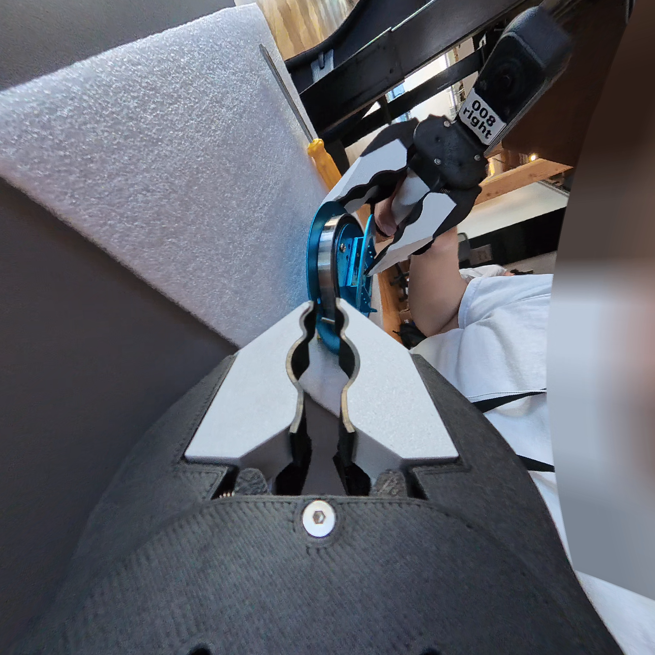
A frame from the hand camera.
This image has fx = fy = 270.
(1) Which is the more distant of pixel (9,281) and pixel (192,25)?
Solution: pixel (192,25)
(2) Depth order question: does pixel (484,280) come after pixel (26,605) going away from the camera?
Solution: yep
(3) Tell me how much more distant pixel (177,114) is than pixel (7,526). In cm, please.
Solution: 6.7
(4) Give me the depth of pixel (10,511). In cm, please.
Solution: 6.1
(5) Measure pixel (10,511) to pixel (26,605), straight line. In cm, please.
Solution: 2.0
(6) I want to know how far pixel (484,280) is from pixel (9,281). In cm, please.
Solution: 45.0
